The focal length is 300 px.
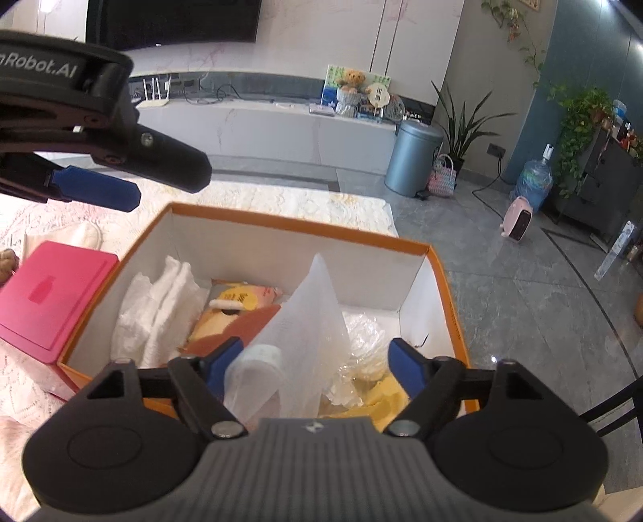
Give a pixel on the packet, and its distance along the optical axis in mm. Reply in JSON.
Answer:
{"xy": [241, 299], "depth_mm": 300}

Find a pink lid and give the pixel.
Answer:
(52, 293)

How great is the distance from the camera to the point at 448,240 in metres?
1.340

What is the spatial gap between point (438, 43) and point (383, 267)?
6.067 feet

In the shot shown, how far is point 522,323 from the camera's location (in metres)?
1.007

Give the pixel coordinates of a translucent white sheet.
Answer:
(306, 333)

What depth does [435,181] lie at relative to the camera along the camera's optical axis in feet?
5.258

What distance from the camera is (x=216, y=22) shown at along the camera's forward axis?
1.168 metres

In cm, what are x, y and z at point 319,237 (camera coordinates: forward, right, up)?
(30.7, 0.1, 3.4)

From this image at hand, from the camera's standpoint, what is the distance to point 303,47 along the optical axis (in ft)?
4.600

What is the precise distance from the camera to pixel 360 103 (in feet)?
5.120

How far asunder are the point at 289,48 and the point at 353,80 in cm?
42.2

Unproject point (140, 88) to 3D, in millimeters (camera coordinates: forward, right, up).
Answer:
(1432, -1152, 1181)

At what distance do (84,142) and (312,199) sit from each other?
0.507 m

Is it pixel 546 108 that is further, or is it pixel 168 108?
pixel 546 108

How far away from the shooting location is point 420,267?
1.064 ft

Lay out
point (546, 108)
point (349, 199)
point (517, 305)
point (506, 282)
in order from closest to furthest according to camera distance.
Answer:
point (349, 199) < point (517, 305) < point (506, 282) < point (546, 108)

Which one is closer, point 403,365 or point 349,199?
point 403,365

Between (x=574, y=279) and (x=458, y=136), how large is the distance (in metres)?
1.148

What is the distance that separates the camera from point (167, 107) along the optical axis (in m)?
1.370
